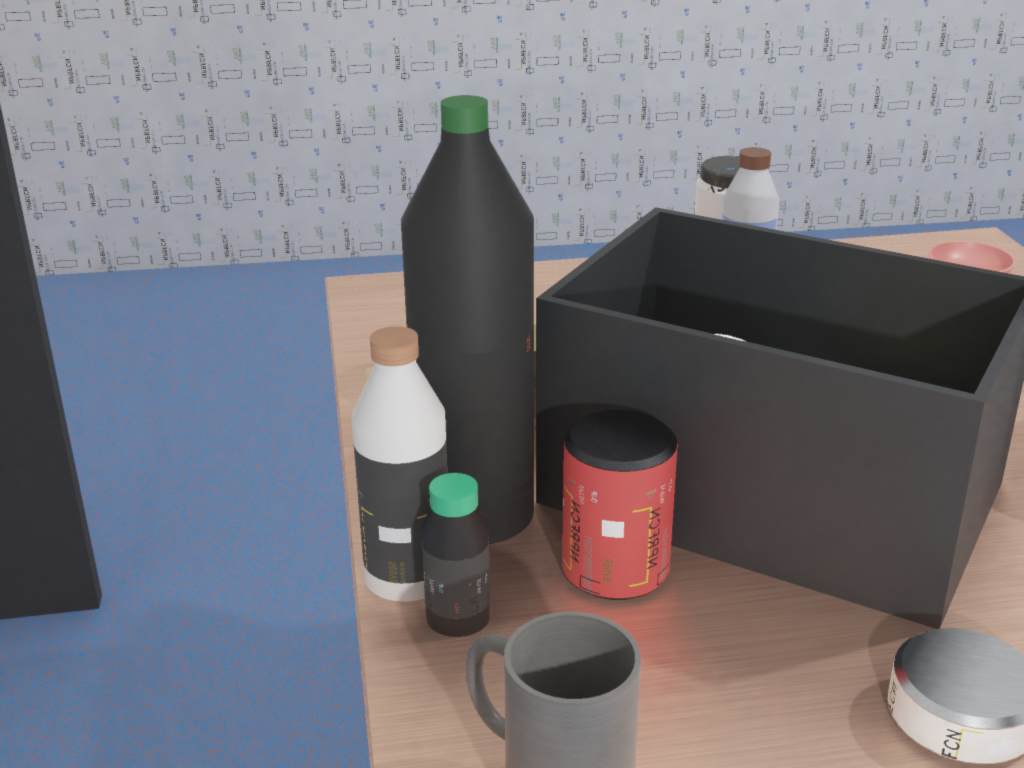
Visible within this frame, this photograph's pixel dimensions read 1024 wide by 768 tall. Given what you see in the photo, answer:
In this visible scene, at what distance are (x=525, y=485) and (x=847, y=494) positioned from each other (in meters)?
0.227

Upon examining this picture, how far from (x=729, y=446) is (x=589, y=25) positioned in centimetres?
247.5

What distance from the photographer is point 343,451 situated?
1018mm

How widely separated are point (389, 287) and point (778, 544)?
1.899ft

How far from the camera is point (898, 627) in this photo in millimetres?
821

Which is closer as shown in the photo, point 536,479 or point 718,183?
point 536,479

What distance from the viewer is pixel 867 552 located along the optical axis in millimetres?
821

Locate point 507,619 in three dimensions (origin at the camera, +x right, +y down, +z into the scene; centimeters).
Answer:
(-0.3, 15.6, 83.2)

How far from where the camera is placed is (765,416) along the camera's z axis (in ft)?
2.679

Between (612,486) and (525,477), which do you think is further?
(525,477)

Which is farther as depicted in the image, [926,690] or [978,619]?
[978,619]

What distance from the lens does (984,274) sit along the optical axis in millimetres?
901

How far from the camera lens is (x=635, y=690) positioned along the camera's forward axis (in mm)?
638

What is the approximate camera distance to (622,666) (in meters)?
0.672

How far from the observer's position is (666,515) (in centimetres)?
82.9

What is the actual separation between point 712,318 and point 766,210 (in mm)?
218

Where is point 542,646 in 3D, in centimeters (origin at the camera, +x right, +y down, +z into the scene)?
(1.6, 14.2, 68.1)

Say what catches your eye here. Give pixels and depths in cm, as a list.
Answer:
- mug [566,672]: 69.5 cm
